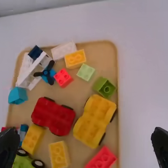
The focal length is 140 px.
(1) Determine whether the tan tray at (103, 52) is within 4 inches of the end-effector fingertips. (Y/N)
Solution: N
